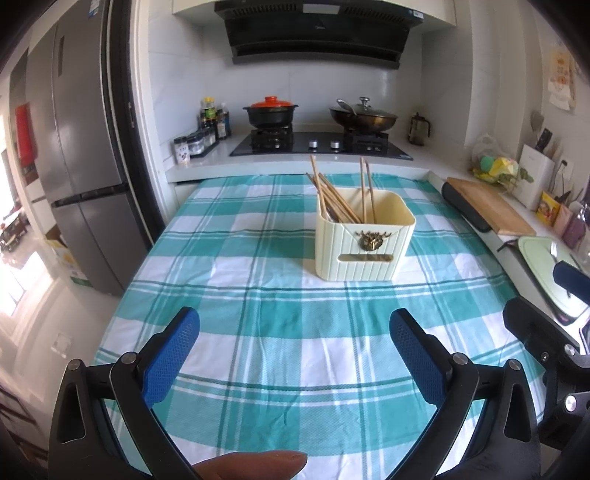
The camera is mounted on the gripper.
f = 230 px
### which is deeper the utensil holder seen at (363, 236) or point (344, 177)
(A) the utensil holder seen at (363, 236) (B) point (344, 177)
(B)

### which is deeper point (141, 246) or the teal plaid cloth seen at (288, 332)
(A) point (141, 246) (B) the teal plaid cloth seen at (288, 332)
(A)

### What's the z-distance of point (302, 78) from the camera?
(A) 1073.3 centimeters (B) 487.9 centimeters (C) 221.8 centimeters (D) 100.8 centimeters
(D)

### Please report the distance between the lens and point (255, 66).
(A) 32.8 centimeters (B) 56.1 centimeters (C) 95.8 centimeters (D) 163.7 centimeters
(C)

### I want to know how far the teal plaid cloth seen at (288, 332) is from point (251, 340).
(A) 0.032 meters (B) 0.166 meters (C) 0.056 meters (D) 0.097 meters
(C)

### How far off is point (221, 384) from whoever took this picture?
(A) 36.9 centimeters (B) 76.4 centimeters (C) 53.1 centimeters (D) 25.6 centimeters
(D)

